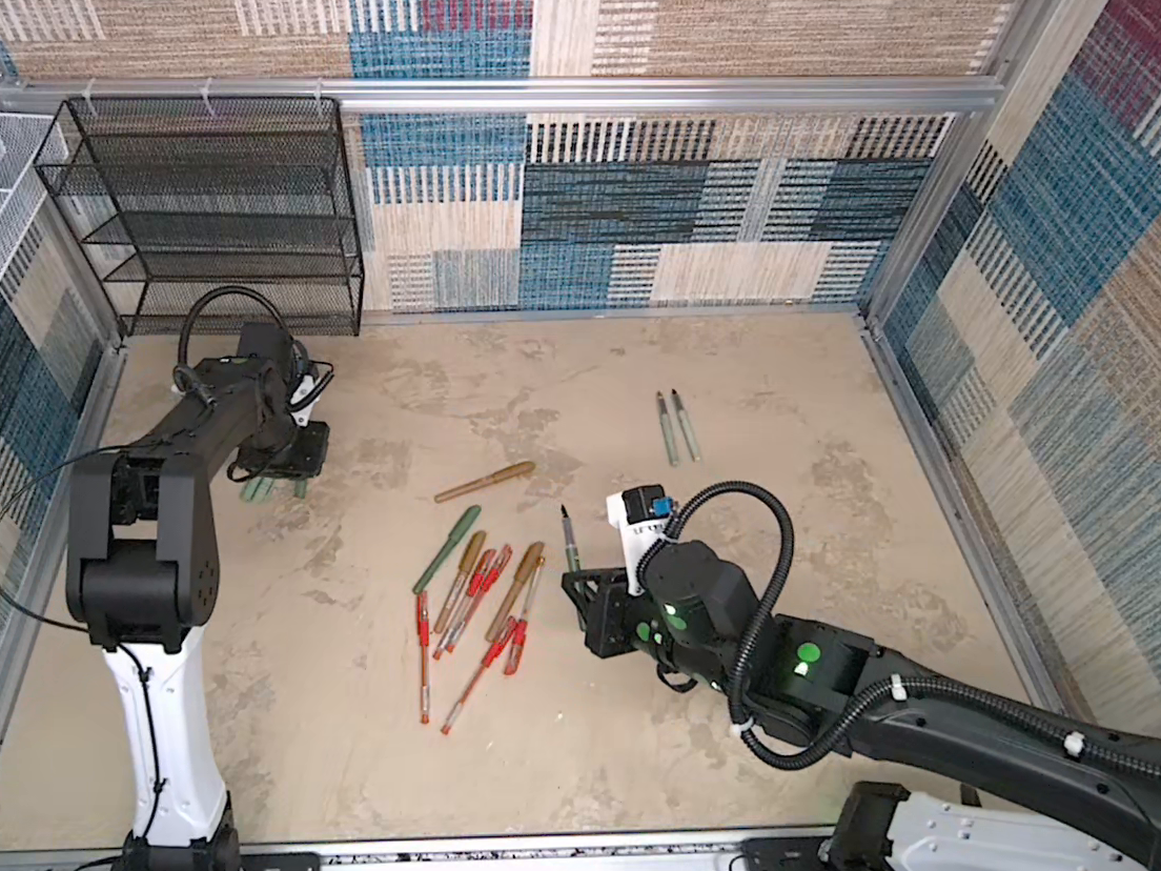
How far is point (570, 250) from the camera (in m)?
1.18
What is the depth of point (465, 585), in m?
0.94
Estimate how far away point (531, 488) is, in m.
1.04
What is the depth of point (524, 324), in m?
1.24
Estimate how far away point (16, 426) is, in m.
1.01
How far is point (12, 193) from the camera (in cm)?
82.4
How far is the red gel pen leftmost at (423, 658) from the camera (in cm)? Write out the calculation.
Edge pixels: (423, 592), (423, 724)
Physical size: about 14.5 cm
Size in the image = 724 - 592 = 132 px
Focal length: about 800 px
Distance = focal length * physical size / size in the image = 800 * 14.5 / 132 = 87.9 cm
